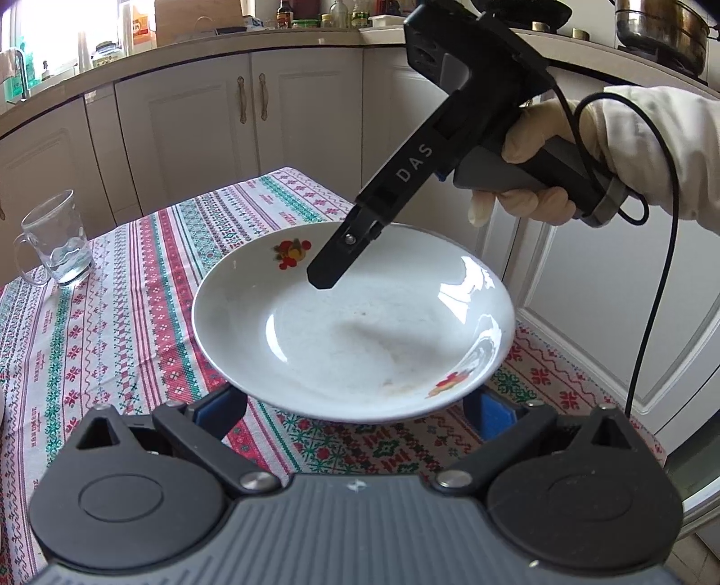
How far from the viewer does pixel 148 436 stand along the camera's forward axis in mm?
79

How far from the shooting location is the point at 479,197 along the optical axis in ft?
0.64

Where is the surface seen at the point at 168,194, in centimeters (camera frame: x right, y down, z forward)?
(-54.3, -31.2, 82.1)

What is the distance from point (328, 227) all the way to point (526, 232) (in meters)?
0.64

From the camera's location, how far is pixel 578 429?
0.07 meters

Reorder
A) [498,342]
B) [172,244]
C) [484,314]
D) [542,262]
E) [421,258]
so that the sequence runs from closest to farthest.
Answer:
[498,342], [484,314], [421,258], [172,244], [542,262]

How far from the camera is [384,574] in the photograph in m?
0.04

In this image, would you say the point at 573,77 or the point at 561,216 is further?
the point at 573,77

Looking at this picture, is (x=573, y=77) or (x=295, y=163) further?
(x=295, y=163)

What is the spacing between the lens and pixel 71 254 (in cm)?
28.2

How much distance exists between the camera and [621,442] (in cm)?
6.3

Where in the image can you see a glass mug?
(56,241)

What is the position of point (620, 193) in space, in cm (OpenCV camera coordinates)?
(17.3, -7.2, 16.0)

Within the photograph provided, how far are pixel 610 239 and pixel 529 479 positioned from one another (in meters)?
0.69

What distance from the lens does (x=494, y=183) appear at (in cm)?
18.2

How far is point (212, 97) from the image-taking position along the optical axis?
2.401 ft

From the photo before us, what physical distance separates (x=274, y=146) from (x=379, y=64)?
0.42 m
